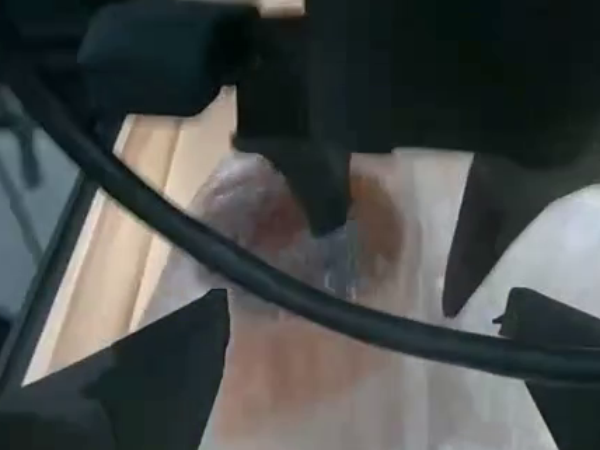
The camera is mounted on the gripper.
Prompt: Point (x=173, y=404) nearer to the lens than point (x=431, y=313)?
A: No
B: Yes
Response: B: Yes

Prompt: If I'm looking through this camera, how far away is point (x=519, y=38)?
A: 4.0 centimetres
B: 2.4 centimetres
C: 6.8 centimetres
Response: C: 6.8 centimetres

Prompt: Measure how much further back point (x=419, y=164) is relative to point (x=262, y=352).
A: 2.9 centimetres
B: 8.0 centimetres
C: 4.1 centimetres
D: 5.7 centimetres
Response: B: 8.0 centimetres

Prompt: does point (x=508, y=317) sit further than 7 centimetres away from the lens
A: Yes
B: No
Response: A: Yes

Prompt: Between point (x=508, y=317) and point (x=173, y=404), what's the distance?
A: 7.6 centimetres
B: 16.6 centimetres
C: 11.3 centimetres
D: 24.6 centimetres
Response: A: 7.6 centimetres

